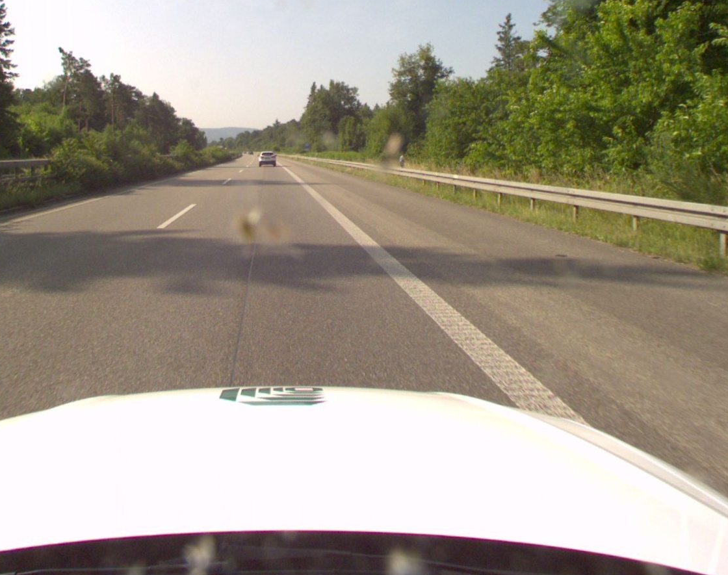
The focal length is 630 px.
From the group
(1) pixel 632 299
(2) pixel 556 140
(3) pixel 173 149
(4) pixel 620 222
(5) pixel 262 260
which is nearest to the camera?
(1) pixel 632 299

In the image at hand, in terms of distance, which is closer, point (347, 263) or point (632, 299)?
point (632, 299)

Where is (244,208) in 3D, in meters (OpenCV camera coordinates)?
(-3.25, -2.02, 16.47)

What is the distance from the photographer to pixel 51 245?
9771mm

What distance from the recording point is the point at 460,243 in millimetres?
10474

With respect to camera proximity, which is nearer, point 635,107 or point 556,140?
point 635,107

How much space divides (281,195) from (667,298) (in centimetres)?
1579

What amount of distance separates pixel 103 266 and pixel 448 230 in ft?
20.8

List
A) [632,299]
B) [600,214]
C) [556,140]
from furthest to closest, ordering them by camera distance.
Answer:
1. [556,140]
2. [600,214]
3. [632,299]

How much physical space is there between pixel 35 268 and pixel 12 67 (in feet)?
239

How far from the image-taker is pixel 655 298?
6923mm

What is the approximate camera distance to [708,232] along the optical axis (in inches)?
364

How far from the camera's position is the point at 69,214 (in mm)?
14570

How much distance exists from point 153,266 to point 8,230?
18.0 ft

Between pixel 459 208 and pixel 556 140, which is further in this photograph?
pixel 556 140

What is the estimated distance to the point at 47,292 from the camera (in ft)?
21.6

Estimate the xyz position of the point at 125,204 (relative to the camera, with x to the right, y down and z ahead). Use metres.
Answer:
(-7.06, -2.31, 17.69)

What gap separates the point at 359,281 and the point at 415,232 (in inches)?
174

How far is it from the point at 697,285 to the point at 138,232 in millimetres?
8692

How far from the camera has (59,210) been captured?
618 inches

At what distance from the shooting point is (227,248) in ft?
32.1

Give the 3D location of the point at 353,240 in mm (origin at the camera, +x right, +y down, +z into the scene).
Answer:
(-239, -780, 10676)

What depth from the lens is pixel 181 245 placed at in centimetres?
1002
